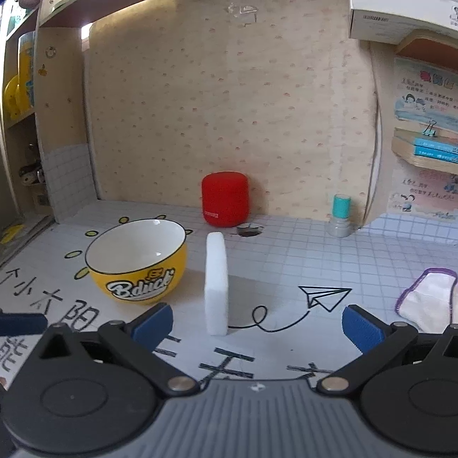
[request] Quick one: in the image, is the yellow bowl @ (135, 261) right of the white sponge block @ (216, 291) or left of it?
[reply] left
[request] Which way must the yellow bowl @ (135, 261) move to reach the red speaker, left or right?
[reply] right
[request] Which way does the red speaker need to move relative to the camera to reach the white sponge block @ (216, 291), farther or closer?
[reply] closer
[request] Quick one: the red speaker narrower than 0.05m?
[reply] no
